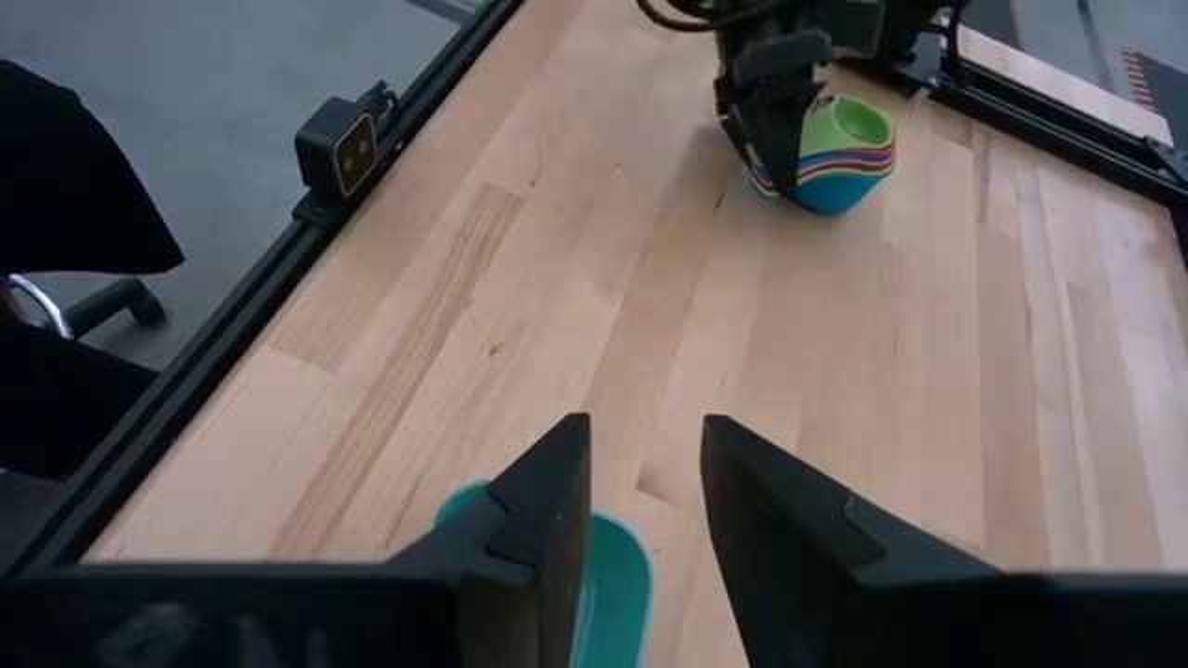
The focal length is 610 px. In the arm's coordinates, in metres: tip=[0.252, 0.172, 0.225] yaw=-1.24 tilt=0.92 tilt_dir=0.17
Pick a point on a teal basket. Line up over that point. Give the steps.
Teal basket: pixel (617, 581)
Spot straight below the gripper: (510, 603)
Offset right in the image ≈ 0.047 m
Offset up in the image ≈ 0.006 m
Image right, in the arm's axes = (cos(yaw), sin(yaw)) = (cos(-1.24), sin(-1.24)) = (0.325, -0.946)
Image up, in the arm's axes = (-sin(yaw), cos(yaw)) = (0.946, 0.325)
Move = offset right * image right + offset up * image up = 0.047 * (0.325, -0.946) + 0.006 * (0.946, 0.325) = (0.021, -0.043) m
Target = tip + move = (0.252, 0.172) + (0.021, -0.043) = (0.273, 0.129) m
Distance to move = sqrt(0.021^2 + (-0.043)^2) = 0.048 m
Lined up before the move (within 0.02 m)? 0.048 >= 0.02, so no
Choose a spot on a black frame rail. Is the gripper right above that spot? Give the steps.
Black frame rail: pixel (93, 498)
Spot straight below the gripper: (510, 603)
Offset right in the image ≈ -0.210 m
Offset up in the image ≈ 0.039 m
Image right, in the arm's axes = (cos(yaw), sin(yaw)) = (cos(-1.24), sin(-1.24)) = (0.325, -0.946)
Image up, in the arm's axes = (-sin(yaw), cos(yaw)) = (0.946, 0.325)
Move = offset right * image right + offset up * image up = -0.210 * (0.325, -0.946) + 0.039 * (0.946, 0.325) = (-0.031, 0.211) m
Target = tip + move = (0.252, 0.172) + (-0.031, 0.211) = (0.221, 0.383) m
Distance to move = sqrt((-0.031)^2 + 0.211^2) = 0.213 m
Lined up (within 0.02 m)? 0.213 >= 0.02, so no
